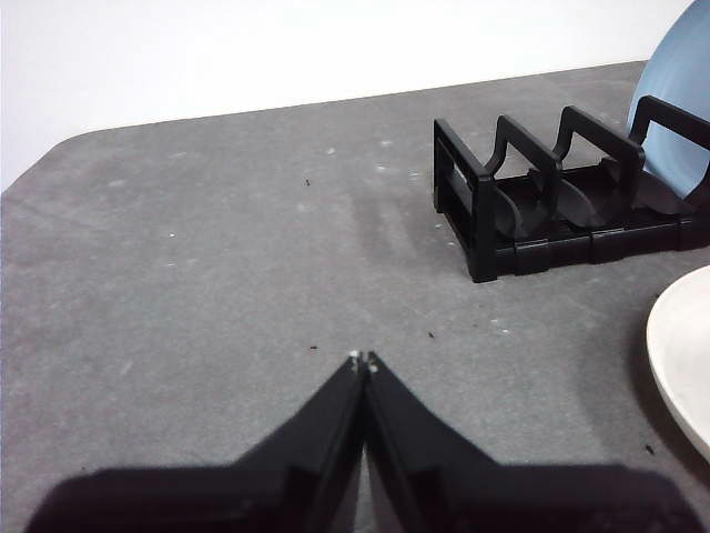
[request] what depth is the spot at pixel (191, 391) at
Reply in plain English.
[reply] The estimated depth of the spot at pixel (191, 391) from the camera is 28.9 cm.
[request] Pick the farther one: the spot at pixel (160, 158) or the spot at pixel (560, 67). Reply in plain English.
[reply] When the spot at pixel (160, 158) and the spot at pixel (560, 67) are compared by camera distance, the farther is the spot at pixel (560, 67).
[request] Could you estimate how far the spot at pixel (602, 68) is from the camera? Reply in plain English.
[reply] The estimated depth of the spot at pixel (602, 68) from the camera is 74.2 cm.
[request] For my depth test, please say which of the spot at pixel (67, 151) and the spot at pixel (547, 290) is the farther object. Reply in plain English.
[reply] As for the spot at pixel (67, 151) and the spot at pixel (547, 290), the farther away is the spot at pixel (67, 151).
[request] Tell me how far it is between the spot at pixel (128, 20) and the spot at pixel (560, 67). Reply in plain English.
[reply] A string stretched from the spot at pixel (128, 20) to the spot at pixel (560, 67) would measure 60.9 cm.
